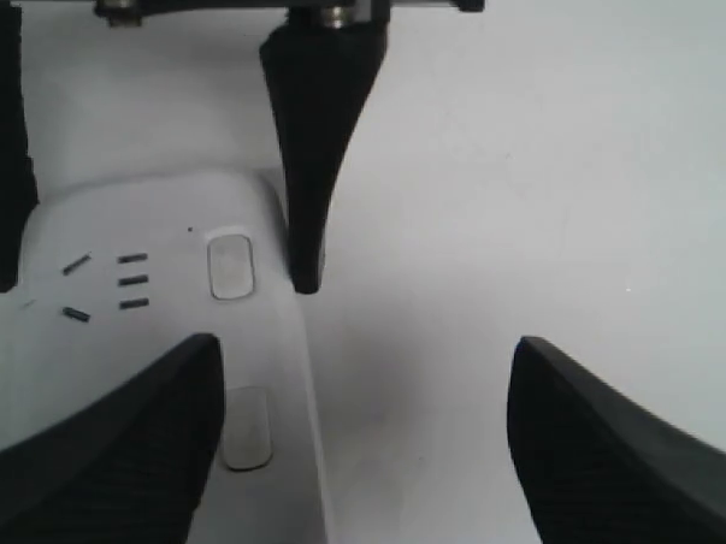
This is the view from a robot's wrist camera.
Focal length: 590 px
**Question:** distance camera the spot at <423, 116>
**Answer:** 20.8 cm

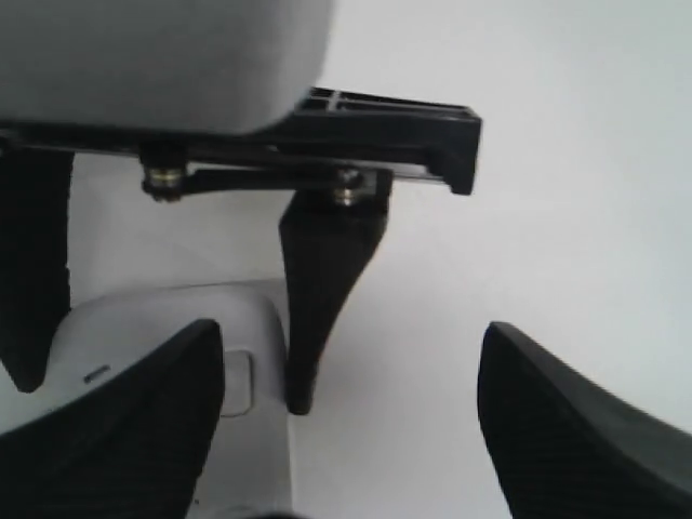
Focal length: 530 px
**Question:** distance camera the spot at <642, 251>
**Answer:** 21.8 cm

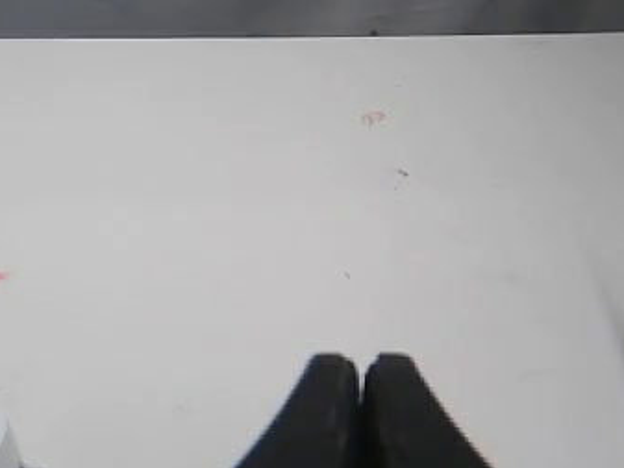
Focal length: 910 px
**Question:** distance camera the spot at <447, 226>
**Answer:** 47.0 cm

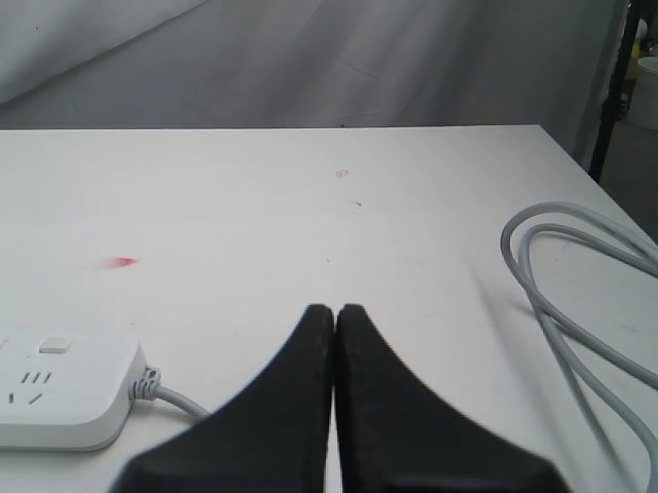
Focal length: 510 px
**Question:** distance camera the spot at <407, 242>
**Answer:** 46.0 cm

